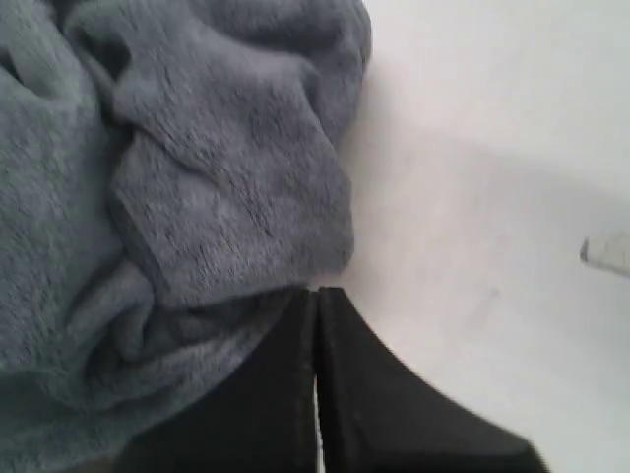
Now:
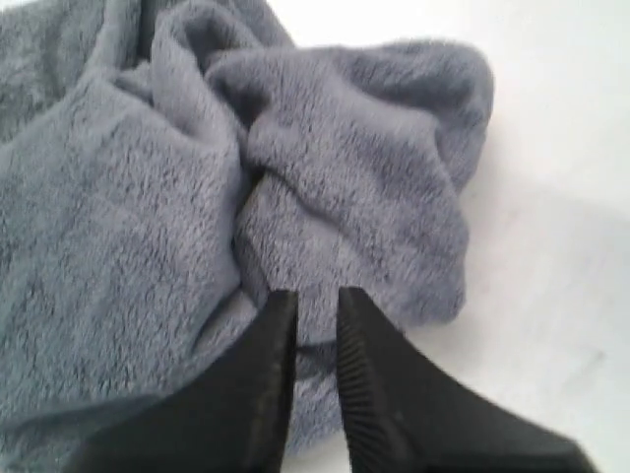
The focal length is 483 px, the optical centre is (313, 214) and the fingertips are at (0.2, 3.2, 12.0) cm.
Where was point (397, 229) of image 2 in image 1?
[272, 180]
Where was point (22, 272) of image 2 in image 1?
out of view
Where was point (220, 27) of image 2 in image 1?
out of view
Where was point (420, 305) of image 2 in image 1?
[307, 257]
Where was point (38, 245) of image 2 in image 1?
out of view
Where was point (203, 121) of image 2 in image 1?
[55, 77]
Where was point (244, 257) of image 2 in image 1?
[122, 223]
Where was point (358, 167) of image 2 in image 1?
[224, 116]
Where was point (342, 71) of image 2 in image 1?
[200, 13]
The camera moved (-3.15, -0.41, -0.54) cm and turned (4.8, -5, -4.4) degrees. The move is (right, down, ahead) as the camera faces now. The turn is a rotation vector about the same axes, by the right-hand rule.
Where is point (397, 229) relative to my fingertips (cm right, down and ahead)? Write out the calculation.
Match in image 1: (272, 180)
Lens distortion: small
With the camera's turn undone = (272, 180) rotated by (-4.8, 5, 4.4) degrees = (315, 219)
Disparity in x = 315 − 397 = -82 px
Pixels from centre = 315 − 313 = 2 px
Depth = (focal length × move right − pixels from centre × move ahead) ÷ disparity = (483 × (-3.15) − 2 × (-0.54)) ÷ (-82) = (-1521.45 − (-1.08)) ÷ (-82) = -1520.37 ÷ (-82) = 18.5 cm
Right of the camera = (x − centre x) × depth ÷ focal length = (397 − 313) × 18.5 ÷ 483 = 3.2 cm
Down from the camera = (y − centre y) × depth ÷ focal length = (229 − 214) × 18.5 ÷ 483 = 0.6 cm
Offset = (right, down, depth) − fingertips = (3.2, 0.6, 18.5) − (0.2, 3.2, 12.0) = (3.0, -2.6, 6.5) cm
Would closing now pinch that exact spot? no
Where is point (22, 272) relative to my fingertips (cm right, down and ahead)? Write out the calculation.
Match in image 1: out of view, so can't triangulate
Depth ≈ 19.0 cm
Right of the camera ≈ -11.3 cm
Down from the camera ≈ 2.2 cm
Offset = (right, down, depth) − fingertips = (-11.3, 2.2, 19.0) − (0.2, 3.2, 12.0) = (-11.5, -1.0, 7.0) cm
Would closing now pinch that exact spot? no
